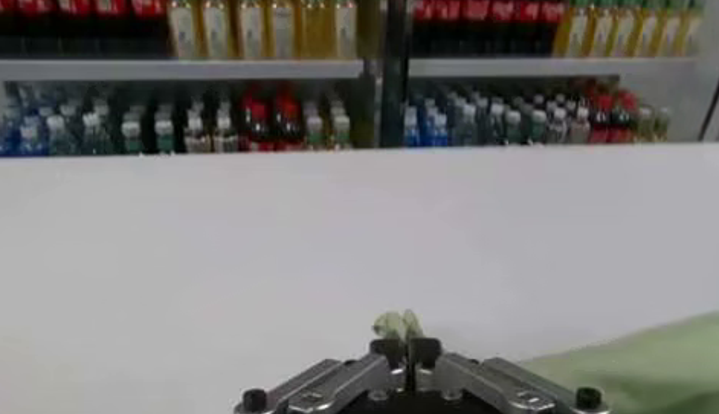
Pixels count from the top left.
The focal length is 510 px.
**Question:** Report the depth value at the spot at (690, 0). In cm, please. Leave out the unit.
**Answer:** 135.1

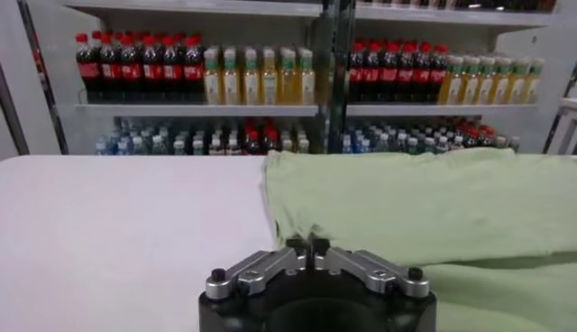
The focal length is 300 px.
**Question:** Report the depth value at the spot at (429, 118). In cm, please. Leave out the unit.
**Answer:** 150.1

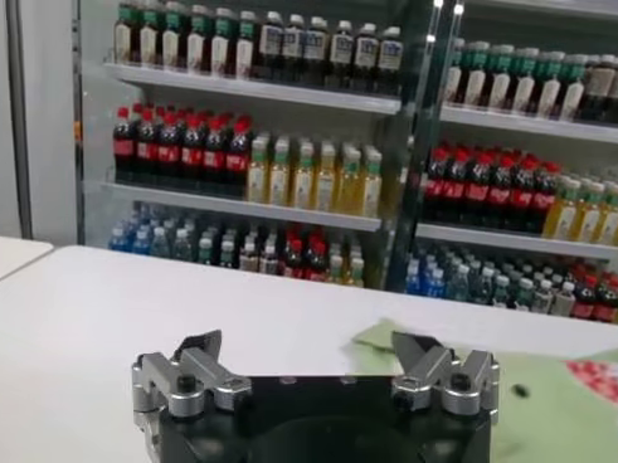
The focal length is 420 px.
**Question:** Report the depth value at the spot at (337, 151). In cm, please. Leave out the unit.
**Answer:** 135.3

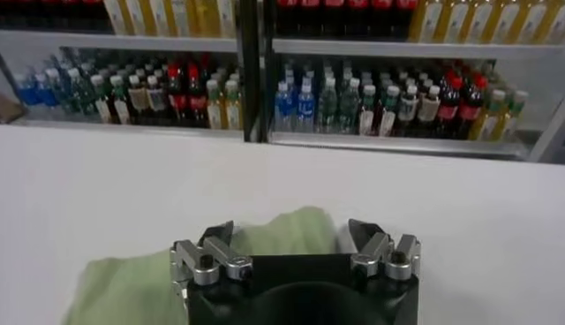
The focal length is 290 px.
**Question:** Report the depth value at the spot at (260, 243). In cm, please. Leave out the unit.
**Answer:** 22.9

